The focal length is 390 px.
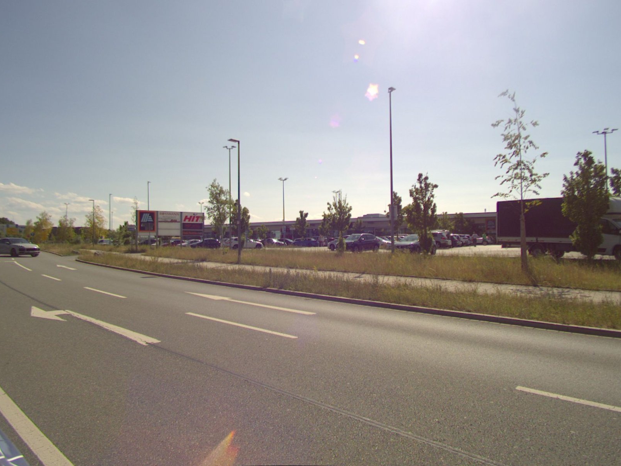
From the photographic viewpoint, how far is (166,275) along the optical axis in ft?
53.1

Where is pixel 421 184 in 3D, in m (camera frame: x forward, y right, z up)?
(22.89, 6.41, 2.76)

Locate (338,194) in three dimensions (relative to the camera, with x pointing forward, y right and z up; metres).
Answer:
(27.18, 1.89, 2.60)

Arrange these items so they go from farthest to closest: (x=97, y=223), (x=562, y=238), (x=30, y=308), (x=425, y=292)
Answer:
1. (x=97, y=223)
2. (x=562, y=238)
3. (x=425, y=292)
4. (x=30, y=308)

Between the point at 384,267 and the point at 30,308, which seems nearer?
the point at 30,308

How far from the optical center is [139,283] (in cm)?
1379

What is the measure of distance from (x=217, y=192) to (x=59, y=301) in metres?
19.1

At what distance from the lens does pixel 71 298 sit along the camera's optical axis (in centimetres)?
943

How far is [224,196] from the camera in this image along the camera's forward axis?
92.1 feet

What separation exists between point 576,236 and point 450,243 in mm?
21886

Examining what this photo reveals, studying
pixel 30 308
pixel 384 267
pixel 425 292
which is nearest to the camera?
pixel 30 308

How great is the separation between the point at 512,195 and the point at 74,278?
681 inches

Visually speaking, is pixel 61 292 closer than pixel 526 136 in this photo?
Yes

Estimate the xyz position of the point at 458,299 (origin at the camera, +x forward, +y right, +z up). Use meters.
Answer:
(9.54, 3.56, -1.57)

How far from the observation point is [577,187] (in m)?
19.1

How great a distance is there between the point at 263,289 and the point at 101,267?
49.3ft

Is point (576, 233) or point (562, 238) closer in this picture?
point (576, 233)

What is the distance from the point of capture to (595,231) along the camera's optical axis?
1832 centimetres

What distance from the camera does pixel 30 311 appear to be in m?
7.65

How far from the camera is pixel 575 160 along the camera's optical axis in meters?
18.7

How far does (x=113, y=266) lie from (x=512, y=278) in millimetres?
19694

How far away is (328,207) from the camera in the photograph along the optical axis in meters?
27.2

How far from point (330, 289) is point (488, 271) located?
258 inches
